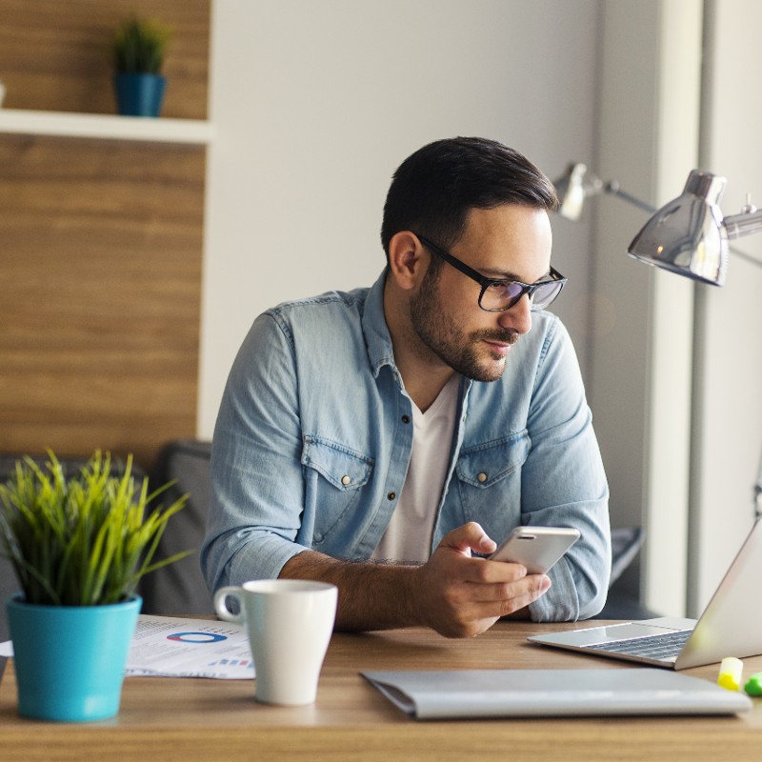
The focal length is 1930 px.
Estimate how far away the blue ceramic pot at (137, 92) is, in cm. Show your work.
Opposite edges: (114, 88), (165, 88)
Actual size ~ 11.0 cm
Size in pixels = 165 - 114 = 51 px
Distance = focal length * actual size / size in pixels = 1930 * 11.0 / 51 = 416.3 cm
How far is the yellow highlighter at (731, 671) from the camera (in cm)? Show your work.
Opposite edges: (730, 657), (730, 690)
Actual size ~ 3.1 cm
Size in pixels = 690 - 657 = 33 px
Distance = focal length * actual size / size in pixels = 1930 * 3.1 / 33 = 181.3 cm
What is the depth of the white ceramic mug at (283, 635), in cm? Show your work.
Opposite edges: (275, 579), (275, 705)
Actual size ~ 10.7 cm
Size in pixels = 705 - 579 = 126 px
Distance = focal length * actual size / size in pixels = 1930 * 10.7 / 126 = 163.9 cm
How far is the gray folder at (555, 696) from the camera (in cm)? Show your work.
Opposite edges: (388, 698), (743, 693)
Actual size ~ 30.4 cm
Size in pixels = sqrt((743 - 388)**2 + (698 - 693)**2) = 355 px
Distance = focal length * actual size / size in pixels = 1930 * 30.4 / 355 = 165.3 cm
